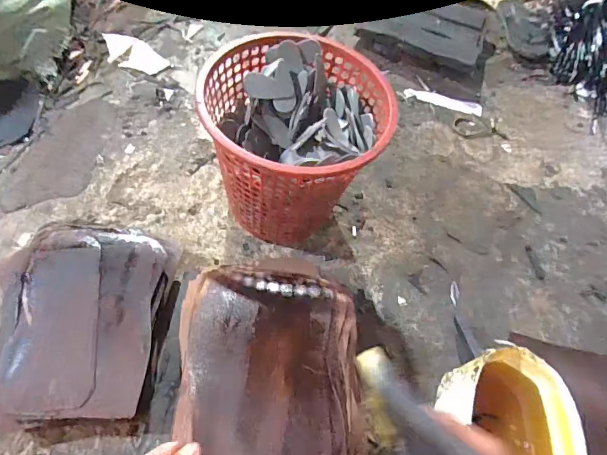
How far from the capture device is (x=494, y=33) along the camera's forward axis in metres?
1.07

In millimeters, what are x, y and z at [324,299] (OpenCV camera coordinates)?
(25, 87, 522)

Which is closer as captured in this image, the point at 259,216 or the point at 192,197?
the point at 259,216

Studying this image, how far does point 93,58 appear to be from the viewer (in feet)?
3.01

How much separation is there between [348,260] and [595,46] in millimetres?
822

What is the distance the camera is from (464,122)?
92.7 cm

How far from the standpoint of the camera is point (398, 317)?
2.199 ft

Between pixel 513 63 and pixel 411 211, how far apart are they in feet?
1.75

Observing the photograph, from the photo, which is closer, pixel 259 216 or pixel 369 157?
pixel 369 157

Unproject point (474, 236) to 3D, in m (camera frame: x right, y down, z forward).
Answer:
(0.285, 0.015, 0.742)

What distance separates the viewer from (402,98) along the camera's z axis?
94.7 cm

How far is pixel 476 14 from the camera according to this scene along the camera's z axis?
1105 mm

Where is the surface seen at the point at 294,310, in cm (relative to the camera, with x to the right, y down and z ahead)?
(-1.2, 9.7, 50.7)

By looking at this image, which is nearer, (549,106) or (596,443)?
(596,443)

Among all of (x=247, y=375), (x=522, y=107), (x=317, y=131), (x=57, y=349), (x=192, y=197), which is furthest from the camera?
(x=522, y=107)

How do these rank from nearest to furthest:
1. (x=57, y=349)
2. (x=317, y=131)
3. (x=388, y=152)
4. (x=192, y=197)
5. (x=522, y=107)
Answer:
1. (x=57, y=349)
2. (x=317, y=131)
3. (x=192, y=197)
4. (x=388, y=152)
5. (x=522, y=107)

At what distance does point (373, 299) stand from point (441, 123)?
43.5cm

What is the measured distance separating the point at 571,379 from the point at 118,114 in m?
0.87

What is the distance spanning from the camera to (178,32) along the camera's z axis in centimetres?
95.8

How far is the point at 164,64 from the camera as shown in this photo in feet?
2.92

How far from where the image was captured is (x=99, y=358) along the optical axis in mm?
512

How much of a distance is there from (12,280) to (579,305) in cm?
83.3

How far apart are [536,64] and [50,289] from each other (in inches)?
43.63
